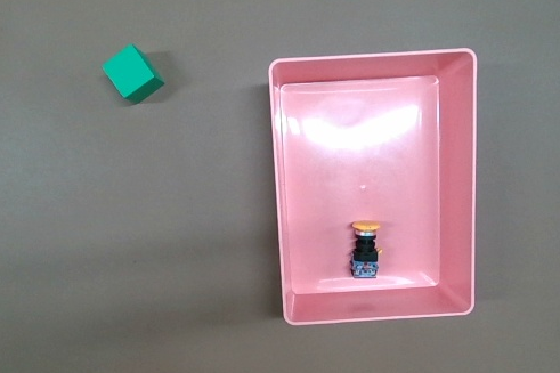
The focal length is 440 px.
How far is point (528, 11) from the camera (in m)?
0.588
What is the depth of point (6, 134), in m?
0.614
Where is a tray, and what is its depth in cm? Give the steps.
Position in the image: (456, 181)
Opposite edges: (371, 55), (386, 318)
Span in pixels = sqrt((386 - 371)**2 + (318 - 55)**2) = 263 px
True span ~ 33.3 cm
Depth = focal length * true span / span in pixels = 440 * 33.3 / 263 = 55.7 cm
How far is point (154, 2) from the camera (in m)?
0.584
